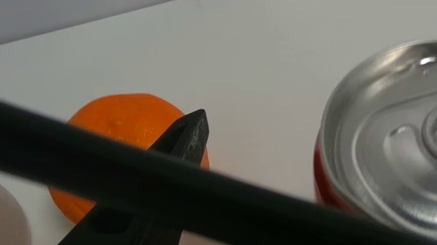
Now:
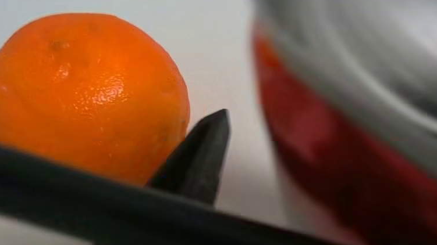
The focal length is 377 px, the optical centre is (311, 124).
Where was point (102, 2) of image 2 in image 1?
[133, 71]
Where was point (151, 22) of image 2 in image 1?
[175, 89]
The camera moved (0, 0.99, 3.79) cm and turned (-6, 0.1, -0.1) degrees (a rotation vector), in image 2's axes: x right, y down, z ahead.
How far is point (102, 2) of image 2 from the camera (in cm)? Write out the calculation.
In image 1: (133, 71)
Lens distortion: small
Without the rotation = (133, 71) rotated by (6, -0.1, 0.1) degrees = (129, 30)
Shift in y = 30 − 2 = 28 px
Pixels from centre = 30 − 124 = -94 px
Depth = (focal length × move down − pixels from centre × move ahead) / shift = (377 × 0.99 − (-94) × 3.79) / 28 = (373.23 − (-356.26)) / 28 = 729.49 / 28 = 26.1 cm
